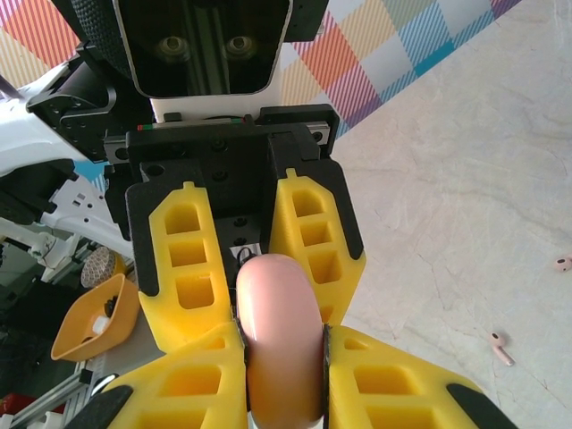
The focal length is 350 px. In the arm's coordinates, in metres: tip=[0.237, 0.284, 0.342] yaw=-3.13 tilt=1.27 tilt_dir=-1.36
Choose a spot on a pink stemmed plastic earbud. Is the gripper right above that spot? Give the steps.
Pink stemmed plastic earbud: at (497, 341)
Spot straight below the gripper: (287, 348)
Error right in the image ≈ 0.037 m
Error up in the image ≈ 0.107 m
Image right, in the arm's axes = (cos(yaw), sin(yaw)) = (cos(-3.13), sin(-3.13)) = (-1.000, -0.012)
Image up, in the arm's axes = (-sin(yaw), cos(yaw)) = (0.012, -1.000)
Move = error right × image right + error up × image up = 0.037 × (-1.000, -0.012) + 0.107 × (0.012, -1.000) = (-0.036, -0.107) m
New position = tip + move = (0.237, 0.284) + (-0.036, -0.107) = (0.201, 0.177) m
Length of the move = √((-0.036)² + (-0.107)²) = 0.113 m
Lined up (within 0.02 m)? 0.113 ≥ 0.02, so no
